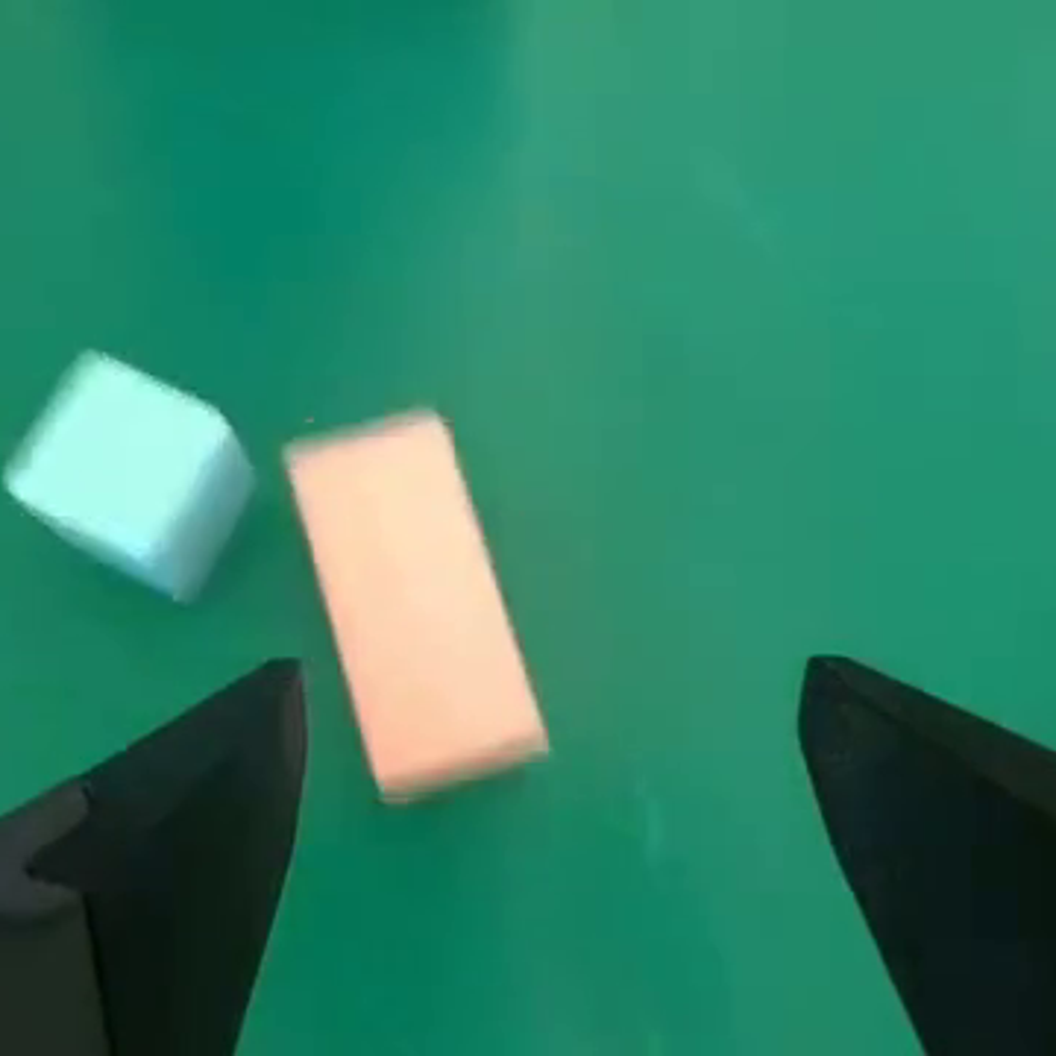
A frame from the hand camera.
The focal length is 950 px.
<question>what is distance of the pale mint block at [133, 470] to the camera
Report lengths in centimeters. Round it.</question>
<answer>17</answer>
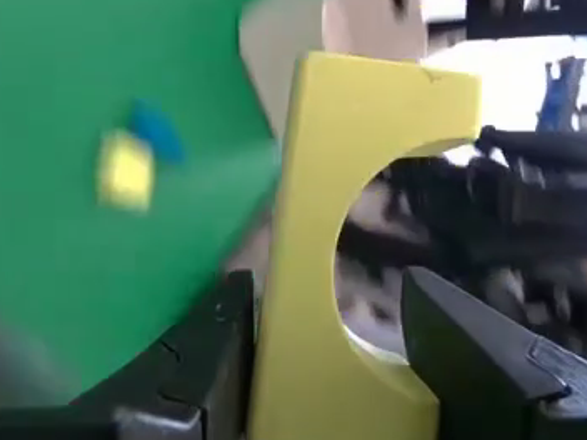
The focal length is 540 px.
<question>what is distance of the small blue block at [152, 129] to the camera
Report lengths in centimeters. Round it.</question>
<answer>35</answer>
